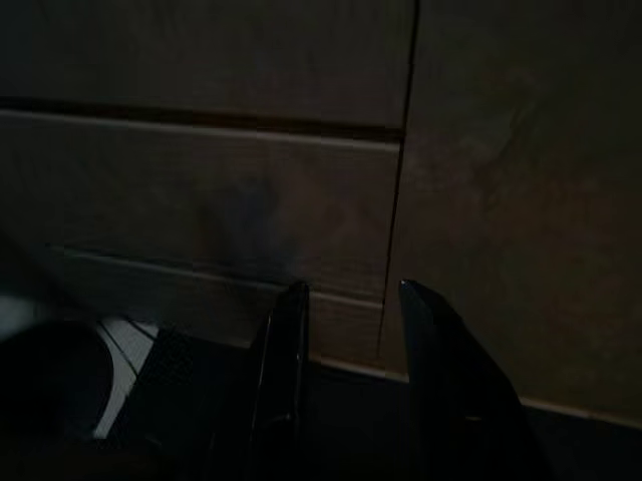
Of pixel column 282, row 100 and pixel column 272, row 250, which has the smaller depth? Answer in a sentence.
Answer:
I'd say pixel column 282, row 100.
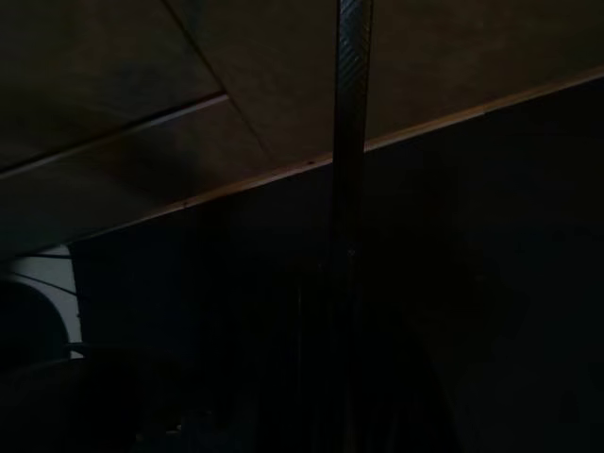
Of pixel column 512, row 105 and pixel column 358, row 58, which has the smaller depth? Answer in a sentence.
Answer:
I'd say pixel column 358, row 58.
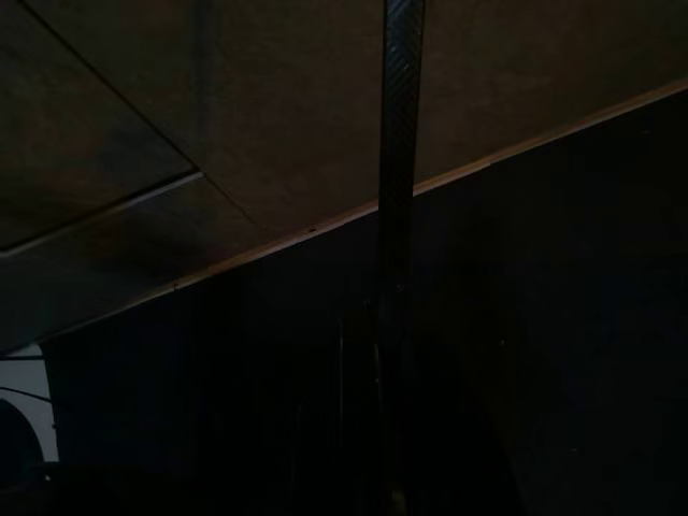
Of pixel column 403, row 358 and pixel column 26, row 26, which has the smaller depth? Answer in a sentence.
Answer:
I'd say pixel column 403, row 358.
